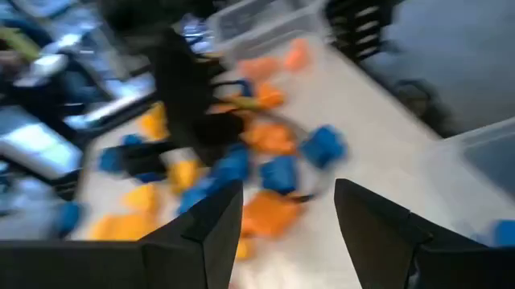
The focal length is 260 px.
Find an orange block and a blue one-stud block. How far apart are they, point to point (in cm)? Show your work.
Orange block: at (270, 212), depth ≈ 39.1 cm
Blue one-stud block: at (323, 148), depth ≈ 42.9 cm
Gap across the image ≈ 12.9 cm
Depth gap = 42.9 - 39.1 = 3.8 cm
Straight-line distance = √(gap across the image² + depth gap²) = √(12.9² + 3.8²) = 13.4 cm
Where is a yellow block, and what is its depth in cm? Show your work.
Location: (140, 200)
Edge pixels: (122, 199), (158, 199)
Span in the image = 158 - 122 = 36 px
Actual span ≈ 7.3 cm
Distance = focal length × actual span / span in the image = 260 × 7.3 / 36 = 52.7 cm
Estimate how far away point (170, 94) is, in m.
0.226
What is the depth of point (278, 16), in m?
0.694
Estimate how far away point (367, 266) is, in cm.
8.0
